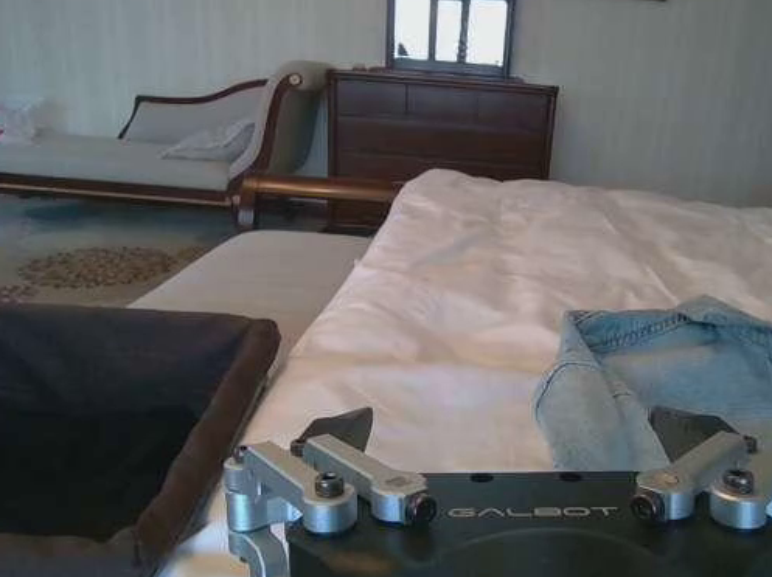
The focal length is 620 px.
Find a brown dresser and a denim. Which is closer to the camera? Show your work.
Brown dresser: pixel (401, 124), depth ≈ 315.2 cm
Denim: pixel (724, 368), depth ≈ 48.3 cm
Compare the depths: 48.3 < 315.2
Closer to the camera: denim
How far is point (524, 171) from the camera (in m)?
3.24
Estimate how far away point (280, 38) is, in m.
3.47
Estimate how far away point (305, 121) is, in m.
3.24
